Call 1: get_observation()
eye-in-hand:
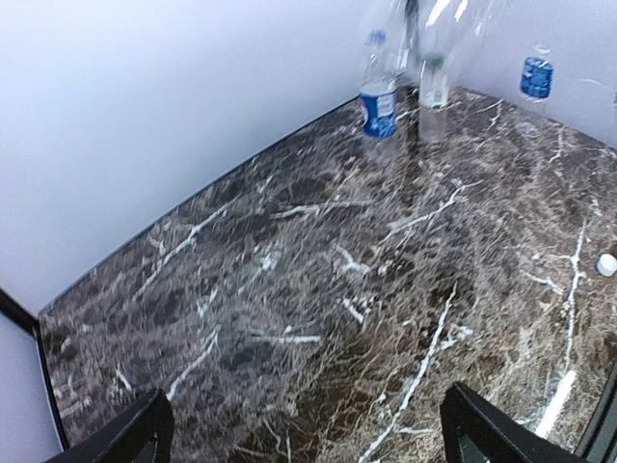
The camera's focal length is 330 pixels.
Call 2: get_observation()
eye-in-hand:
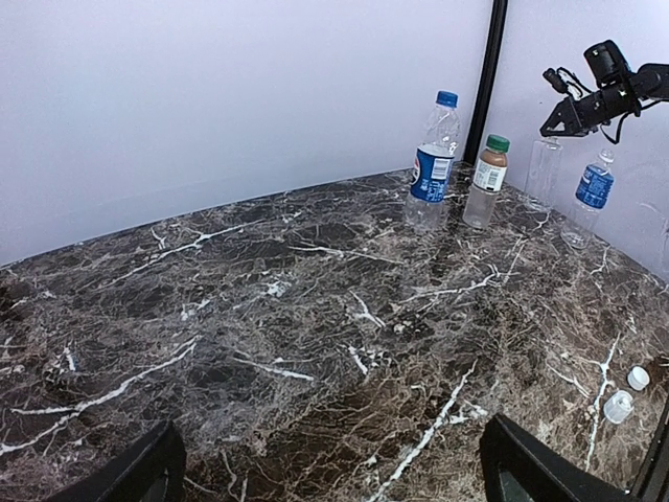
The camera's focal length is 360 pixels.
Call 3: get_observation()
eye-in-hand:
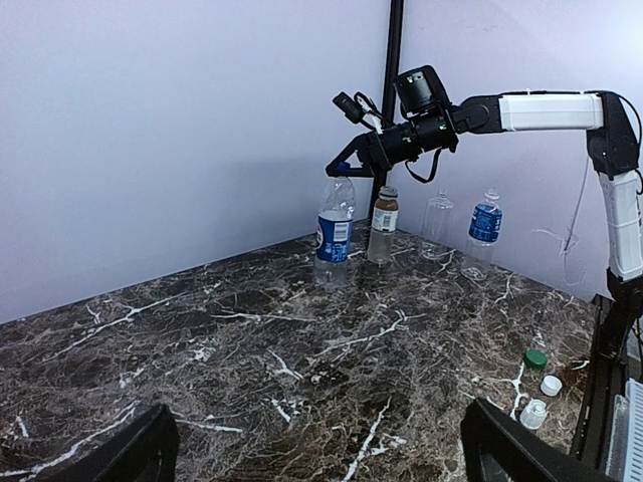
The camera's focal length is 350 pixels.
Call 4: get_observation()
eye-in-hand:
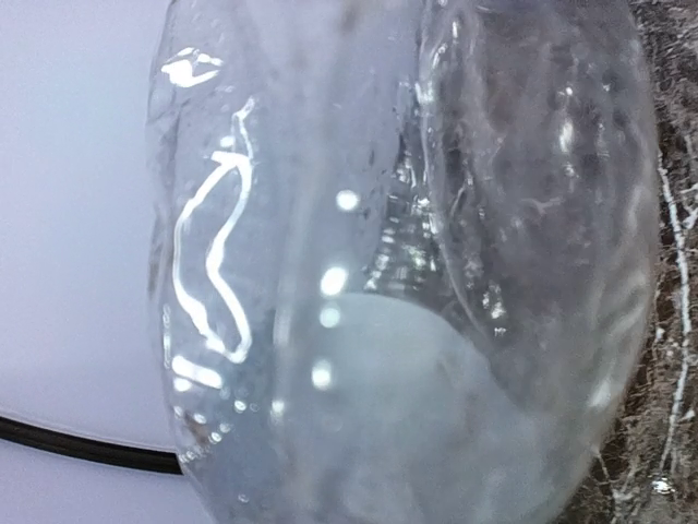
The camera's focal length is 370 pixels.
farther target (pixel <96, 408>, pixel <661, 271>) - Pixel <96, 408>
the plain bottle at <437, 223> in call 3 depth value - 0.812 metres
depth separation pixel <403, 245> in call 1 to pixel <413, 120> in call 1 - 0.221 metres
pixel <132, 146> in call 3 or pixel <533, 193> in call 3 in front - Pixel <132, 146> in call 3
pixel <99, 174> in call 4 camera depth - 0.487 metres
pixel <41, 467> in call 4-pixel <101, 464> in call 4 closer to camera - Pixel <41, 467> in call 4
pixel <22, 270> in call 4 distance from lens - 0.439 metres
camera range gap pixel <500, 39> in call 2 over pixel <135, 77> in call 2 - 0.343 metres
